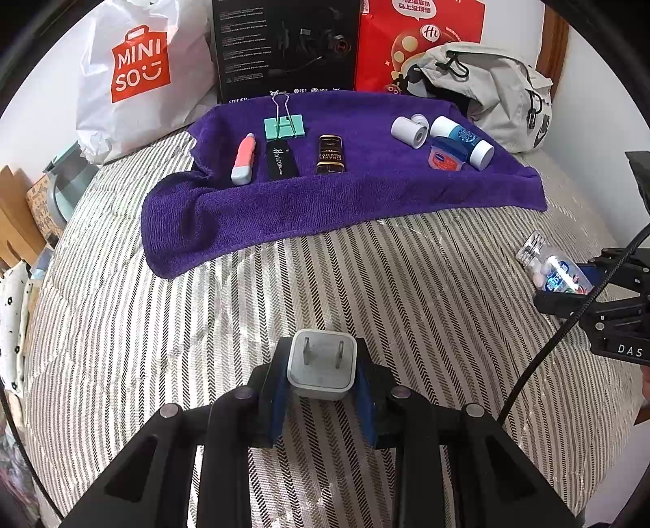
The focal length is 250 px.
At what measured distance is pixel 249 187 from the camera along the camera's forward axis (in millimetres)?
139

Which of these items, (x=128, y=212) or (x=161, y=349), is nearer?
(x=161, y=349)

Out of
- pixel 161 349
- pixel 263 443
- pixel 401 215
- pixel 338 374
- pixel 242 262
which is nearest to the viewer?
pixel 263 443

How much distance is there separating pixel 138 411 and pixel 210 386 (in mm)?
54

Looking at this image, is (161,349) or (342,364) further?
(161,349)

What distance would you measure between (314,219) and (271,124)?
0.152m

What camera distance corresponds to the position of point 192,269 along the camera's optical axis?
15.4cm

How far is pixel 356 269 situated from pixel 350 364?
7.0cm

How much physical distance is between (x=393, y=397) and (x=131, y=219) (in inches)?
10.07

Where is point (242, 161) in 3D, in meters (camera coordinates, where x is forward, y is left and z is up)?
(0.192, 0.069, 0.105)

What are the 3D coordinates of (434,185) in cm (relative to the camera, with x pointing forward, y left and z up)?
(15.8, -8.2, 7.0)

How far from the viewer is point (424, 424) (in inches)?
2.44

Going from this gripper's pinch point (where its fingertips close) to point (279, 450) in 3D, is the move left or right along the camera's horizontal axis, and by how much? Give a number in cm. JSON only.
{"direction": "left", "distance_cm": 2.0}

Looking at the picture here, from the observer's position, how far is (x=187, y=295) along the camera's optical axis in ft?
0.467

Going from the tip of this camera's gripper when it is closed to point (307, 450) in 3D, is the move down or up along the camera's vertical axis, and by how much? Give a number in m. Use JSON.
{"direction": "down", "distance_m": 0.045}

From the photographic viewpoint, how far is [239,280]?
0.490 ft

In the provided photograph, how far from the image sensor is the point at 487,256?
0.538ft

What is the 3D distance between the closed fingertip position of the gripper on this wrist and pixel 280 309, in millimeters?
31

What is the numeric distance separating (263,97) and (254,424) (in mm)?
331

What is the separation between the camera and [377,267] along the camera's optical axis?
0.509ft

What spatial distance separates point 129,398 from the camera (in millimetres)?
105

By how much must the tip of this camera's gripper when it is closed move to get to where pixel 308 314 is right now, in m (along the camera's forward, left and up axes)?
(0.007, 0.007, 0.017)

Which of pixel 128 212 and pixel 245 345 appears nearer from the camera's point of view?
pixel 245 345

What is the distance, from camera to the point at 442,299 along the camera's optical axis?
0.470 ft

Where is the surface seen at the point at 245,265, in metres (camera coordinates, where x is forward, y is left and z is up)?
(0.154, 0.048, 0.010)

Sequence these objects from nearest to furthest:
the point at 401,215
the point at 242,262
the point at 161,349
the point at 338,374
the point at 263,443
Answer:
the point at 263,443
the point at 338,374
the point at 161,349
the point at 242,262
the point at 401,215

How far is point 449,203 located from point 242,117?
248 mm
